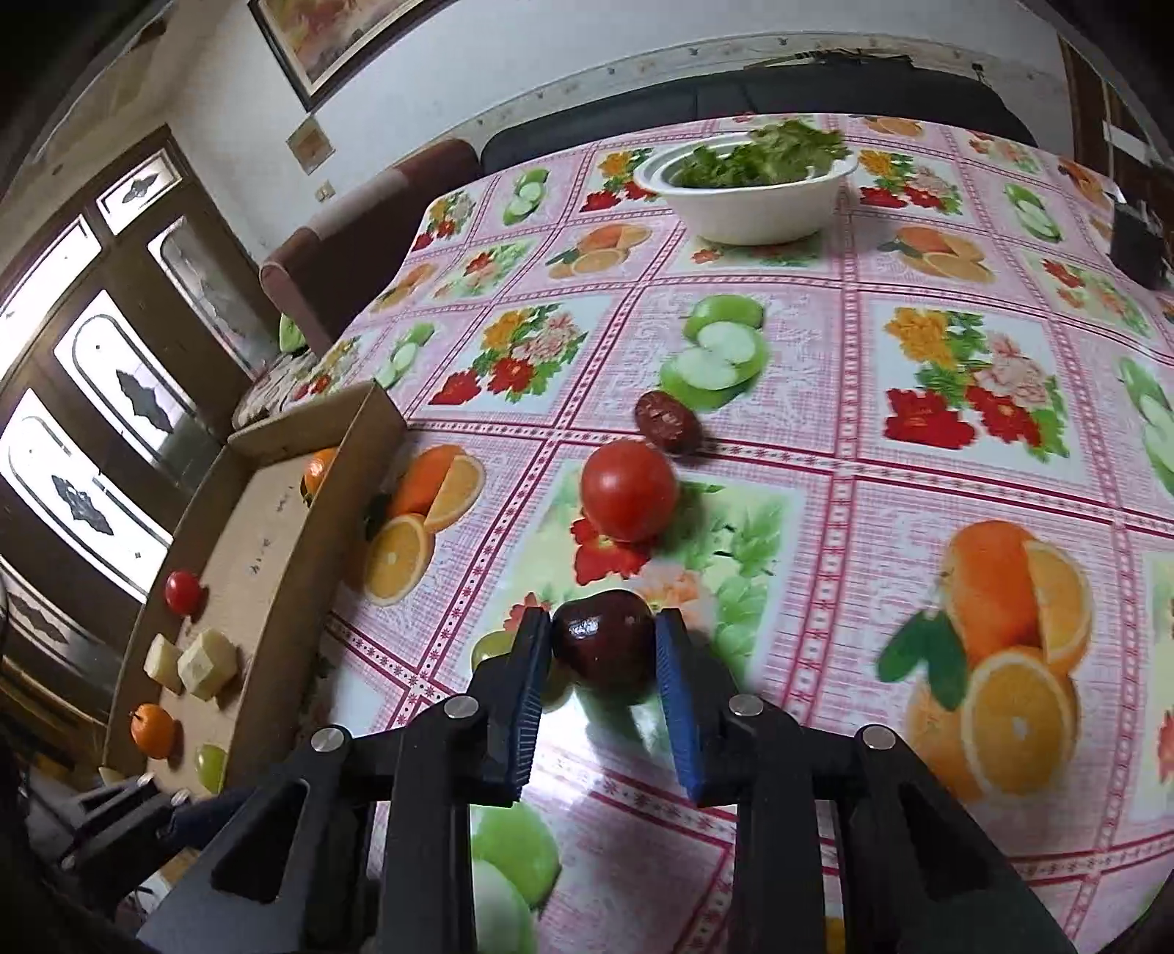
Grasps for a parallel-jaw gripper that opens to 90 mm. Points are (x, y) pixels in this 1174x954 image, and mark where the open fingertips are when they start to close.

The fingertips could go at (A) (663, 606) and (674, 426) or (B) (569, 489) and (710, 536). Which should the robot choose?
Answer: B

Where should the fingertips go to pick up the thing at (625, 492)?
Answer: [[555, 541], [715, 465]]

